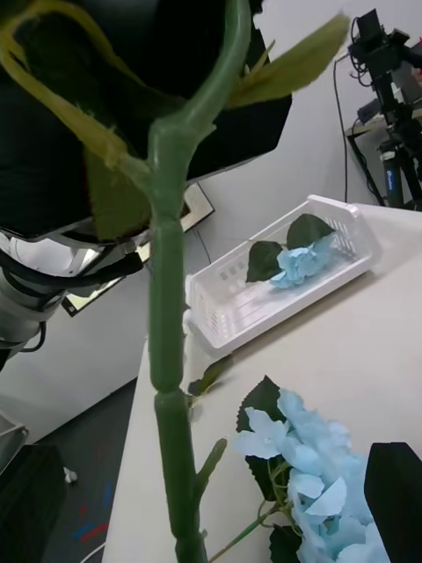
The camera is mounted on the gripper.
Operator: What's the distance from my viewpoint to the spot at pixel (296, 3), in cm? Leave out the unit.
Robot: 195.4
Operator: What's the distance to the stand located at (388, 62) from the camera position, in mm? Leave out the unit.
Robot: 857
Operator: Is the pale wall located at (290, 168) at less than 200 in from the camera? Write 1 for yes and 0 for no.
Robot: 1
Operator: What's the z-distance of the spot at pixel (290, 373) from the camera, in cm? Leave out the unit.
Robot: 52.4
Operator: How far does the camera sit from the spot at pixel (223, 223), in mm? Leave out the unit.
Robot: 2364
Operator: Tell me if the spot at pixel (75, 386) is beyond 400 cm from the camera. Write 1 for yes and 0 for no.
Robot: 0
